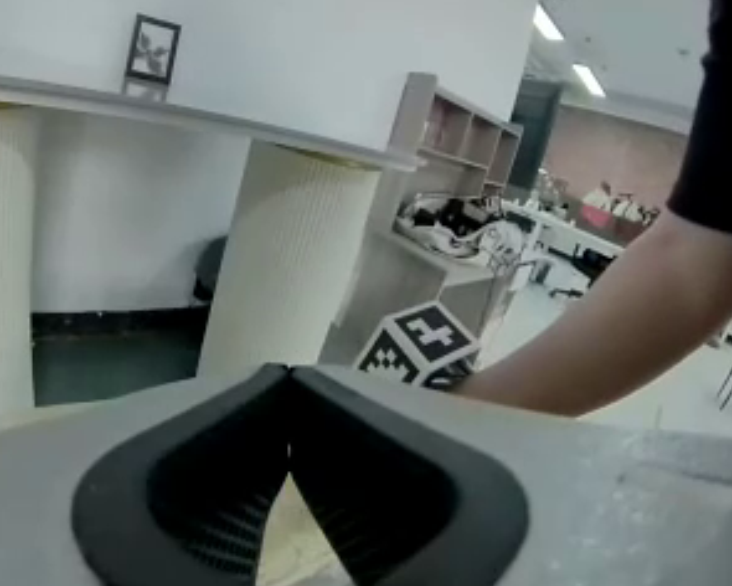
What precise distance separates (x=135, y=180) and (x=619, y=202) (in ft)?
13.091

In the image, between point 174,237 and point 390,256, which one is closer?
point 174,237

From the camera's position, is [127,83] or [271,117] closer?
[127,83]

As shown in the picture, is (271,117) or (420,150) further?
(420,150)

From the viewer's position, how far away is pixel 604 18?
9.774 ft

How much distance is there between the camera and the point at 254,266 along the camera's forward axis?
722mm

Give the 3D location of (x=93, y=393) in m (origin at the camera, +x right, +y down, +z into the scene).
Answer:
(-0.660, 0.294, 0.808)

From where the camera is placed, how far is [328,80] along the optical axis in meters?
1.033

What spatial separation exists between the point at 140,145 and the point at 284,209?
0.459m

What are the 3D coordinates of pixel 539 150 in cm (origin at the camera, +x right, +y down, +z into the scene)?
(112.2, -83.1, 219.7)

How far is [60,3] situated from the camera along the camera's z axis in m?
0.452

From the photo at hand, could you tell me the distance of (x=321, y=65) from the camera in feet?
3.230

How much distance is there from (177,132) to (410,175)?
95.8 cm

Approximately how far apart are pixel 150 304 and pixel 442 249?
982mm

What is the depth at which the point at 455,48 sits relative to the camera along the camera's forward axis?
136.6 centimetres

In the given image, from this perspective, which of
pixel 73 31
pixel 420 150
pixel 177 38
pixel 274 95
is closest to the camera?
pixel 73 31

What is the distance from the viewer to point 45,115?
56.1cm

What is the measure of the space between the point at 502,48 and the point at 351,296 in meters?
1.443

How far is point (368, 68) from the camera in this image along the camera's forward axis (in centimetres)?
111.2

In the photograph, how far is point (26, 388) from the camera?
0.545 m

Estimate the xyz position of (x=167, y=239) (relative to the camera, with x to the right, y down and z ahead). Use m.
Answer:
(-0.554, -0.130, 0.950)

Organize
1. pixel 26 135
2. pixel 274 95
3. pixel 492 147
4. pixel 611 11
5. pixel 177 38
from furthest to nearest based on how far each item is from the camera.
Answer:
pixel 611 11 → pixel 492 147 → pixel 274 95 → pixel 177 38 → pixel 26 135

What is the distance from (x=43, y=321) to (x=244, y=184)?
2.365 feet
